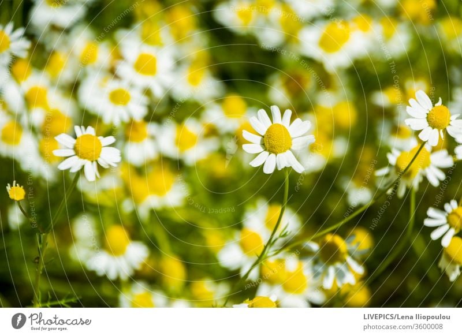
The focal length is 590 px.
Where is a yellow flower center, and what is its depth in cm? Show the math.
Position in the image: (416, 163)
Opposite edges: (395, 168), (429, 154)
Size in the image = √((429 - 395)² + (168 - 154)²) = 37 px
Real size ≈ 1.0 cm
Depth = focal length × real size / size in the image = 590 × 1.0 / 37 = 15.9 cm
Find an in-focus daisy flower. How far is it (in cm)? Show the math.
Position in the image: (417, 167)
Opposite edges: (375, 174), (453, 160)
Size in the image = √((453 - 375)² + (174 - 160)²) = 79 px
Real size ≈ 2.3 cm
Depth = focal length × real size / size in the image = 590 × 2.3 / 79 = 17.2 cm
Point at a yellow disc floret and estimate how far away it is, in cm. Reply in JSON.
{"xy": [116, 240], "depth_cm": 17.0}
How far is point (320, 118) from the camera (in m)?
0.179
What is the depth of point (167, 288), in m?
0.171
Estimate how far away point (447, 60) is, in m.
0.180
